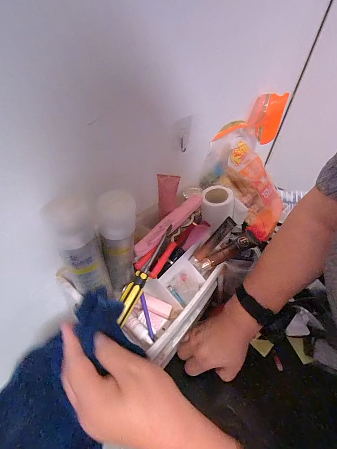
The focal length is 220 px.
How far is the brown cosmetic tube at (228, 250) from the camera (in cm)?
38.0
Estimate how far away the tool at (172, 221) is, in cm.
38.6
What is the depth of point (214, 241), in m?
0.37
